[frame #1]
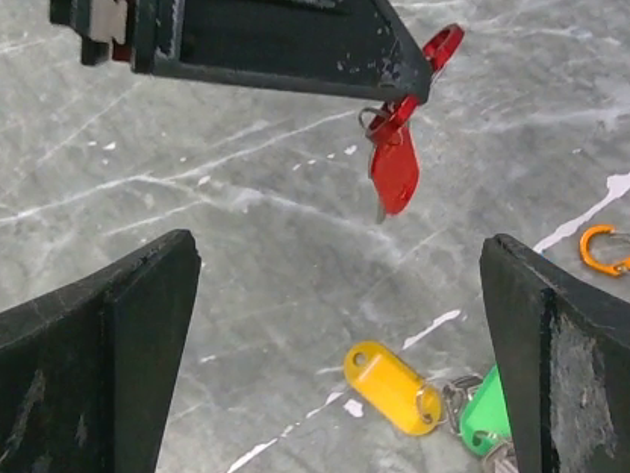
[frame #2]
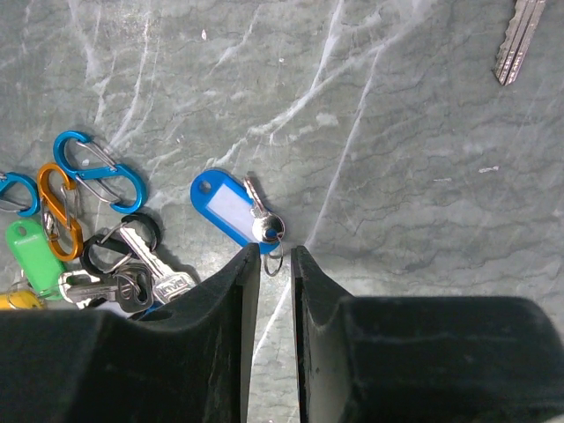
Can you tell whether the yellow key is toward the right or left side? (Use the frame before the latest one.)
Right

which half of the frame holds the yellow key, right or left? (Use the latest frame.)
Left

